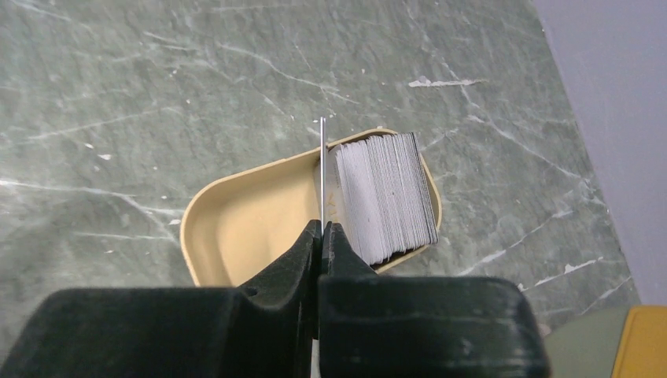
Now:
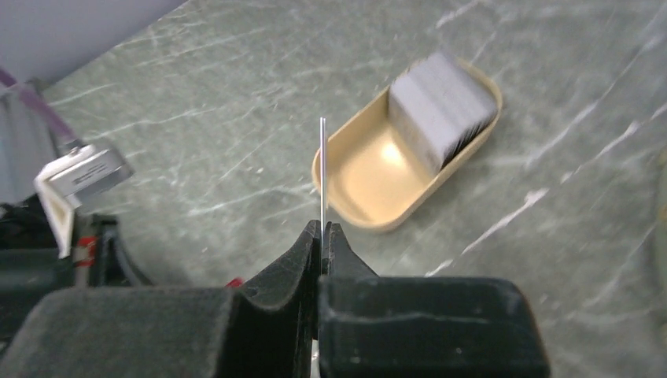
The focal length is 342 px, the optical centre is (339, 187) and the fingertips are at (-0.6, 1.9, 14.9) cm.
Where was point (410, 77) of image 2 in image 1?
[365, 149]
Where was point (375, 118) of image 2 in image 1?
[299, 167]
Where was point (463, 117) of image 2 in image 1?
[400, 233]
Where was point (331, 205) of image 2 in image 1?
[191, 253]
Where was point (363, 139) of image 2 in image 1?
[272, 184]
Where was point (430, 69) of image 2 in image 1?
[390, 152]
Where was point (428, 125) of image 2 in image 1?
[359, 225]
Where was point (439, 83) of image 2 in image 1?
[391, 177]
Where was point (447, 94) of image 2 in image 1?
[394, 196]
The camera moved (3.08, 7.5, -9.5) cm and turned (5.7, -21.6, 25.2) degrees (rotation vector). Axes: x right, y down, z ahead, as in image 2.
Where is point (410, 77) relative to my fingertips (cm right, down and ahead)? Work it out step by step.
Match in image 1: (365, 149)
Lens distortion: small
With the camera's turn undone = (365, 149) rotated by (-5.7, 21.6, -25.2) degrees = (486, 142)
Shift in x = 486 − 410 = 76 px
Pixels from centre = 486 − 339 = 147 px
Depth = (focal length × move right − pixels from centre × move ahead) / shift = (342 × 3.08 − 147 × (-9.5)) / 76 = (1053.36 − (-1396.5)) / 76 = 2449.86 / 76 = 32.2 cm
Right of the camera = (x − centre x) × depth / focal length = (410 − 339) × 32.2 / 342 = 6.7 cm
Down from the camera = (y − centre y) × depth / focal length = (77 − 187) × 32.2 / 342 = -10.4 cm
Offset = (right, down, depth) − fingertips = (6.7, -10.4, 32.2) − (-0.6, 1.9, 14.9) = (7.3, -12.3, 17.3) cm
If I closed now, would that point be between the fingertips? no
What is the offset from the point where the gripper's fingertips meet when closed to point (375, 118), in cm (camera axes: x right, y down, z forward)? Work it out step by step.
Match in image 1: (299, 167)
Lens distortion: small
With the camera's turn undone = (299, 167) rotated by (-5.7, 21.6, -25.2) degrees = (429, 191)
Shift in y = 191 − 118 = 73 px
Pixels from centre = 191 − 187 = 4 px
Depth = (focal length × move down − pixels from centre × move ahead) / shift = (342 × 7.5 − 4 × (-9.5)) / 73 = (2565 − (-38)) / 73 = 2603 / 73 = 35.7 cm
Right of the camera = (x − centre x) × depth / focal length = (375 − 339) × 35.7 / 342 = 3.8 cm
Down from the camera = (y − centre y) × depth / focal length = (118 − 187) × 35.7 / 342 = -7.2 cm
Offset = (right, down, depth) − fingertips = (3.8, -7.2, 35.7) − (-0.6, 1.9, 14.9) = (4.4, -9.1, 20.8) cm
If I closed now, would that point be between the fingertips? no
